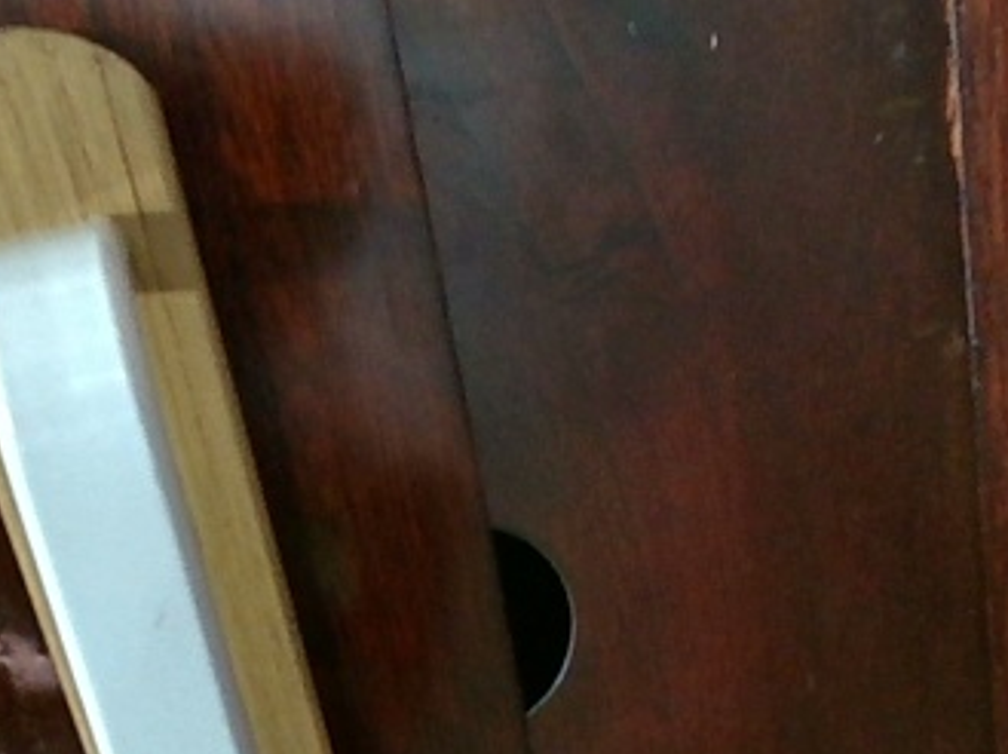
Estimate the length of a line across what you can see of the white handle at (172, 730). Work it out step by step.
Physical span ≈ 1.4 cm
Opposite edges: (100, 750), (239, 712)
Apparent span = sqrt((239 - 100)^2 + (750 - 712)^2) = 144 px
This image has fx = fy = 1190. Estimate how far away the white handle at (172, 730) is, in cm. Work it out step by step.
Depth = focal length * physical span / apparent span = 1190 * 1.4 / 144 = 11.6 cm
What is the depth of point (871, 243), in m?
0.204
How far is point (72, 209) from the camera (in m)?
0.125
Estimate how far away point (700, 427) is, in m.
0.210
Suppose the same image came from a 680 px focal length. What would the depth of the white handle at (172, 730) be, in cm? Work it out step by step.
Depth = focal length * physical span / apparent span = 680 * 1.4 / 144 = 6.6 cm
